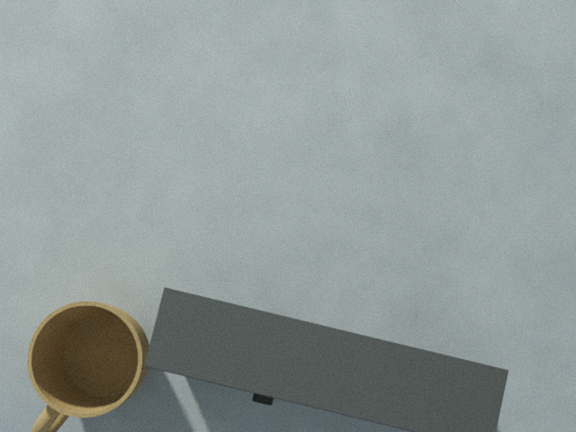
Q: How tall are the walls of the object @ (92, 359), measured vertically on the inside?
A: approximately 6.5 cm
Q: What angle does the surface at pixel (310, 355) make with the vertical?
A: approximately 90 degrees
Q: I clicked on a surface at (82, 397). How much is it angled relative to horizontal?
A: approximately 81 degrees
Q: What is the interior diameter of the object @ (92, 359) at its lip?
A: approximately 6.7 cm
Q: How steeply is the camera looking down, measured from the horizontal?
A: approximately 83 degrees
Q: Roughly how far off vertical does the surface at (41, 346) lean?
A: approximately 1 degree
